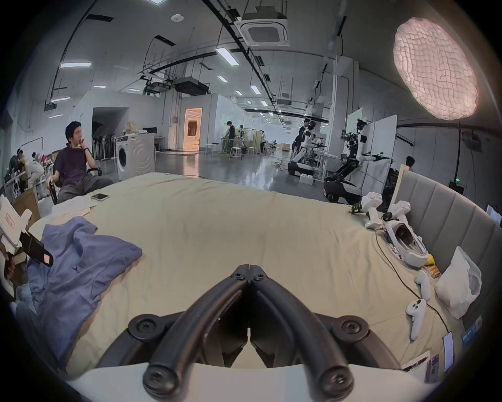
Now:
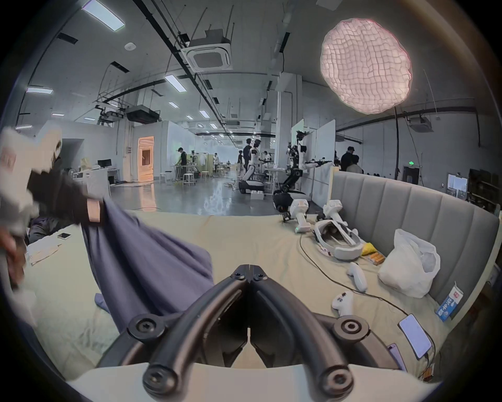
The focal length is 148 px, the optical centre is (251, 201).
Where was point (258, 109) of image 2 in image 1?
[311, 90]
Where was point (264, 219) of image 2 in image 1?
[334, 207]
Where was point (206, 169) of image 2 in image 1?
[254, 146]
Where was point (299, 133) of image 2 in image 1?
[359, 121]
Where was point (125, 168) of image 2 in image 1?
[170, 137]
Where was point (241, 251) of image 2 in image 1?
[322, 239]
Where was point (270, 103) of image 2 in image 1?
[324, 87]
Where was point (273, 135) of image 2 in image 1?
[325, 120]
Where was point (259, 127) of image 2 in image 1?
[310, 109]
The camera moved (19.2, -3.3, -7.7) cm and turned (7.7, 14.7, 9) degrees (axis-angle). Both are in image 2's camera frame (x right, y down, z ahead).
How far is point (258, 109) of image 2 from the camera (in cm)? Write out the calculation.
Same point in image 1: (311, 90)
Lens distortion: too large to triangulate
Depth by eye: about 679.4 cm
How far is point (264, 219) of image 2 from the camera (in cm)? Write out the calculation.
Same point in image 1: (334, 207)
Lens distortion: too large to triangulate
Depth by eye: about 97.6 cm
